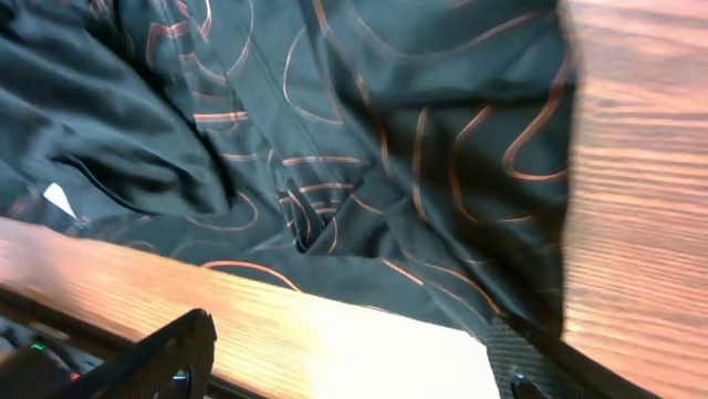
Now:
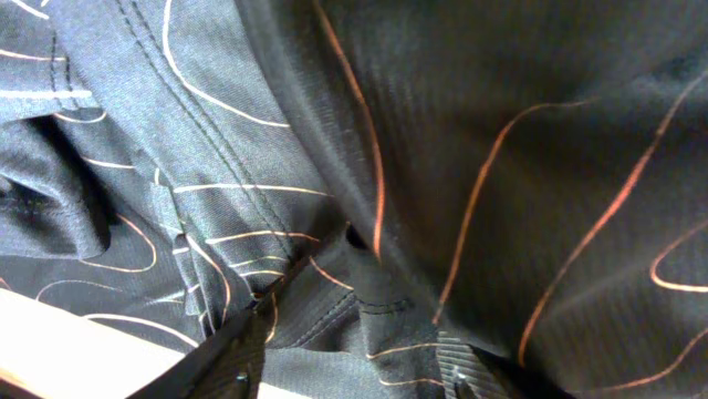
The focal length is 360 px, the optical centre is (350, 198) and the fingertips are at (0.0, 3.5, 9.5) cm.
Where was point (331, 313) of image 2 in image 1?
[368, 226]
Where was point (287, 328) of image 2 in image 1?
[343, 238]
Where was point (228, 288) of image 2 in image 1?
[309, 223]
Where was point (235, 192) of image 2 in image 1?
[314, 161]
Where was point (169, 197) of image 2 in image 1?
[269, 172]
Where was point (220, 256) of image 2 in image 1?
[306, 199]
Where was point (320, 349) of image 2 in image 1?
[363, 255]
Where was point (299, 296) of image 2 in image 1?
[345, 218]
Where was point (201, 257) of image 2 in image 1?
[295, 202]
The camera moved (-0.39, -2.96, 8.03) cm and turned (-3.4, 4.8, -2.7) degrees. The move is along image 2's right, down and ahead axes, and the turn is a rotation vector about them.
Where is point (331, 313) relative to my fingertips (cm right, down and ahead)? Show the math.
In image 1: (368, 226)
Lens distortion: small
With the camera's turn undone = (368, 226) rotated by (3.4, -4.8, 2.7) degrees = (337, 205)
Shift in y = 205 - 313 = -108 px
Pixels from centre = 205 - 198 = 7 px
Depth = (focal length * move down - pixels from centre * move ahead) / shift = (360 * (-2.96) - 7 * 8.03) / (-108) = (-1065.6 - 56.21) / (-108) = -1121.81 / (-108) = 10.4 cm
Right of the camera = (x - centre x) * depth / focal length = (331 - 350) * 10.4 / 360 = -0.5 cm
Down from the camera = (y - centre y) * depth / focal length = (313 - 198) * 10.4 / 360 = 3.3 cm
Offset = (right, down, depth) - fingertips = (-0.5, 3.3, 10.4) - (0.0, 3.5, 9.5) = (-0.5, -0.2, 0.9) cm
If I closed now, would that point be between the fingertips? maybe
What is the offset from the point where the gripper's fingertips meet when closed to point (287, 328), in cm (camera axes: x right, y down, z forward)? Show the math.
In image 1: (343, 238)
Lens distortion: small
With the camera's turn undone = (343, 238) rotated by (3.4, -4.8, 2.7) degrees = (311, 216)
Shift in y = 216 - 328 = -112 px
Pixels from centre = 216 - 198 = 18 px
Depth = (focal length * move down - pixels from centre * move ahead) / shift = (360 * (-2.96) - 18 * 8.03) / (-112) = (-1065.6 - 144.54) / (-112) = -1210.14 / (-112) = 10.8 cm
Right of the camera = (x - centre x) * depth / focal length = (287 - 350) * 10.8 / 360 = -1.9 cm
Down from the camera = (y - centre y) * depth / focal length = (328 - 198) * 10.8 / 360 = 3.9 cm
Offset = (right, down, depth) - fingertips = (-1.9, 3.9, 10.8) - (0.0, 3.5, 9.5) = (-1.9, 0.4, 1.3) cm
If I closed now, would that point be between the fingertips? maybe
